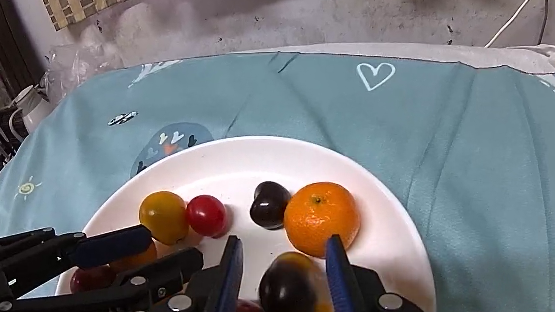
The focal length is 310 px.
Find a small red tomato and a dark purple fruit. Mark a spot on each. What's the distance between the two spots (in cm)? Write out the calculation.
Small red tomato: pixel (206, 214), depth: about 20.5 cm
Dark purple fruit: pixel (266, 211), depth: about 19.9 cm
Gap in the image plane: about 4.3 cm
Depth gap = 20.5 - 19.9 = 0.6 cm
Straight-line distance = sqrt(gap in the image plane^2 + depth gap^2) = sqrt(4.3^2 + 0.6^2) = 4.3 cm
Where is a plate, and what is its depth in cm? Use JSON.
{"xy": [228, 168], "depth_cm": 24.2}
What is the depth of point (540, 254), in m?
0.141
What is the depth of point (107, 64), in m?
1.047
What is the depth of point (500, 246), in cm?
15.4
